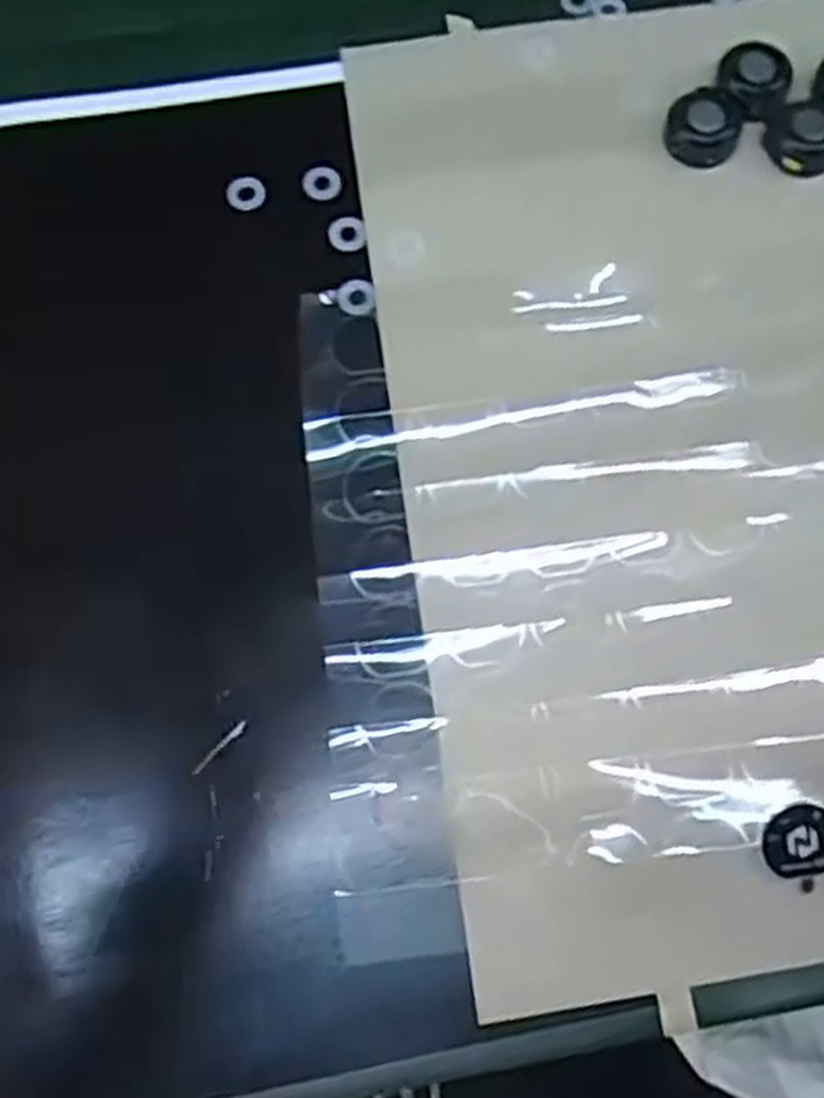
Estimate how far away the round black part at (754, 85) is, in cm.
38.9
